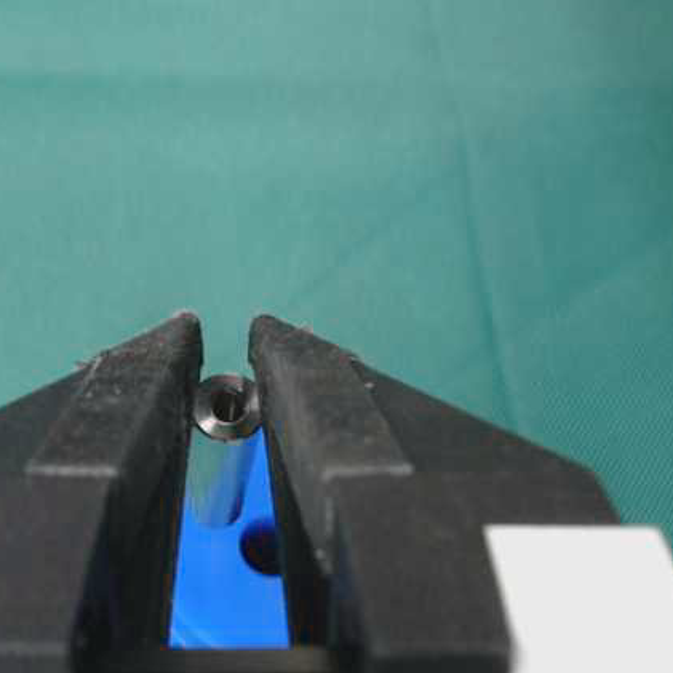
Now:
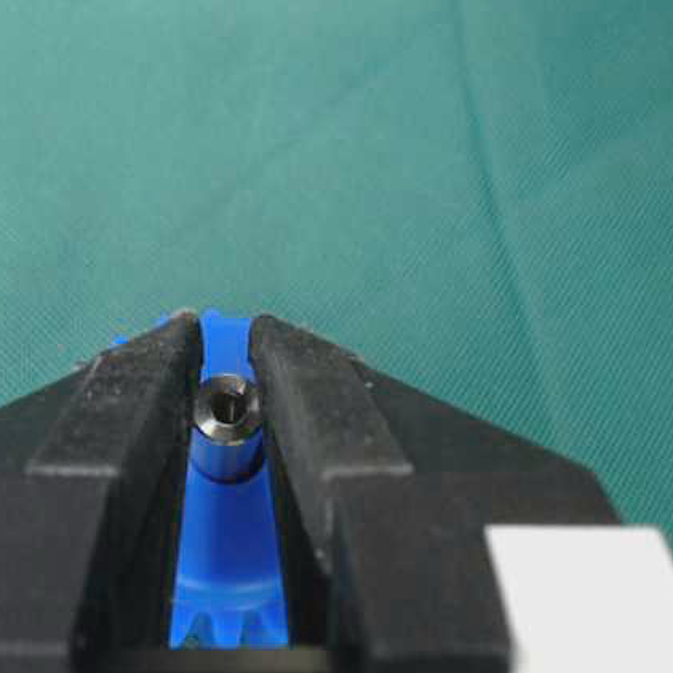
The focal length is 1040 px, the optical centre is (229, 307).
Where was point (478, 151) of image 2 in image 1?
[481, 290]
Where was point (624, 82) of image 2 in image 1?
[608, 233]
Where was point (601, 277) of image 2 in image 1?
[585, 402]
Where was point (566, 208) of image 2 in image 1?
[556, 342]
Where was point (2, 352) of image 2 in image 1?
hidden
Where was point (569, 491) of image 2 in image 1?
on the gripper
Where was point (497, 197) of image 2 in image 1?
[497, 331]
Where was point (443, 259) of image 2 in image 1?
[449, 383]
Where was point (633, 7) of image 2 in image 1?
[618, 168]
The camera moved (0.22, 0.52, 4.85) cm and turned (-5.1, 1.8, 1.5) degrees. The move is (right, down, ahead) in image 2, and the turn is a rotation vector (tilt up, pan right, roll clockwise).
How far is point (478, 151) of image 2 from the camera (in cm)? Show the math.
Match in image 1: (481, 290)
Lens distortion: small
Corrected for the turn = (481, 290) rotated by (5.1, -1.8, -1.5) degrees = (446, 191)
Parallax in y = 191 − 151 = 40 px
Pixels from centre = 191 − 307 = -116 px
Depth = (focal length × move down − pixels from centre × move ahead) ÷ parallax = (1040 × 0.52 − (-116) × 4.85) ÷ 40 = (540.8 − (-562.6)) ÷ 40 = 1103.4 ÷ 40 = 27.6 cm
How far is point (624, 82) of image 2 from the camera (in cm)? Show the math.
Match in image 1: (608, 233)
Lens distortion: small
Corrected for the turn = (608, 233) rotated by (5.1, -1.8, -1.5) degrees = (572, 131)
Parallax in x = 572 − 624 = -52 px
Pixels from centre = 572 − 229 = 343 px
Depth = (focal length × move right − pixels from centre × move ahead) ÷ parallax = (1040 × 0.22 − 343 × 4.85) ÷ (-52) = (228.8 − 1663.55) ÷ (-52) = -1434.75 ÷ (-52) = 27.6 cm
